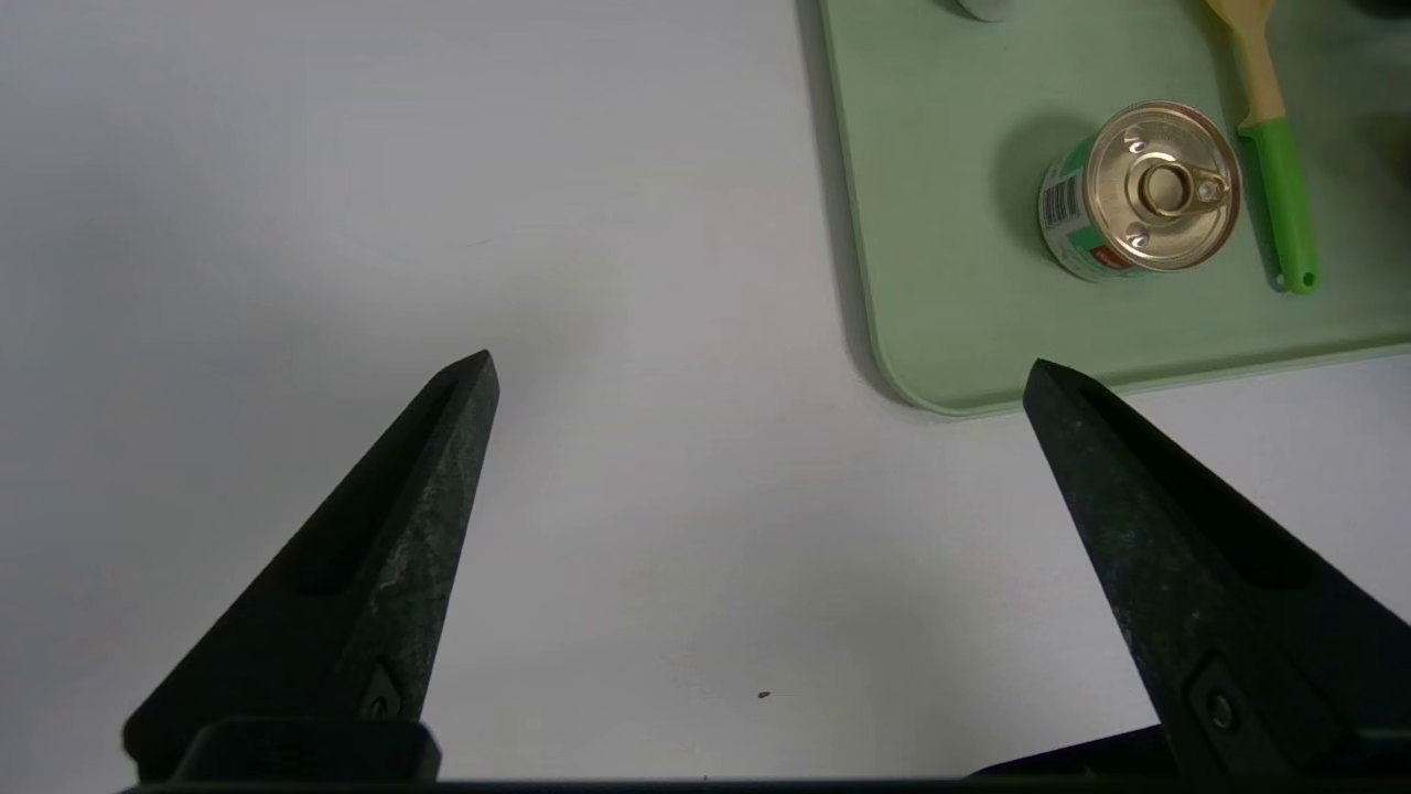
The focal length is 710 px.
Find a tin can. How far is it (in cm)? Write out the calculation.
Location: (1141, 191)
Edges: (1131, 106), (1146, 269)
Size in the image = sqrt((1146 - 1131)^2 + (269 - 106)^2) = 164 px
True size ≈ 6.3 cm
Distance = focal length * true size / size in the image = 710 * 6.3 / 164 = 27.3 cm
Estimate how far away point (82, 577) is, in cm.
24.1
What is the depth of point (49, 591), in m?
0.24
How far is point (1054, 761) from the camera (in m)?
0.29
